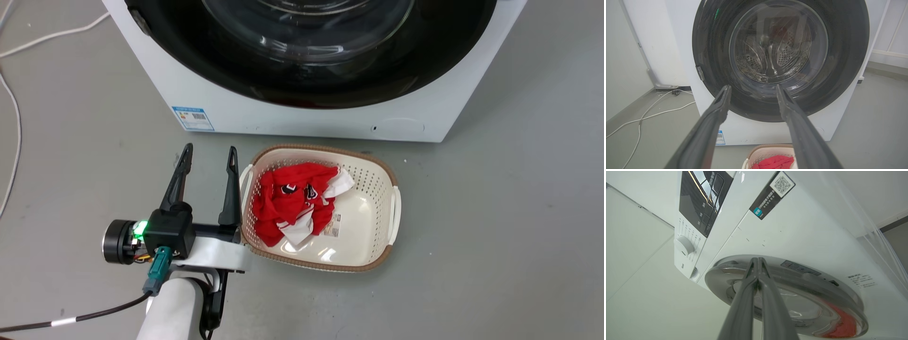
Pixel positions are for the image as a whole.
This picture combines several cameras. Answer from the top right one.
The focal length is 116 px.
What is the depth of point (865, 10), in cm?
26.3
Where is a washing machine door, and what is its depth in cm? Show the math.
Position in the image: (841, 58)
Edges: (694, 61), (862, 61)
Size in pixels = 862 − 694 = 168 px
True size ≈ 48.9 cm
Distance = focal length × true size / size in pixels = 116 × 48.9 / 168 = 33.8 cm
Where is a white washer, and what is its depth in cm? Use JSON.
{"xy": [684, 46], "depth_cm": 34.3}
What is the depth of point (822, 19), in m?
0.305
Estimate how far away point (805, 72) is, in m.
0.429
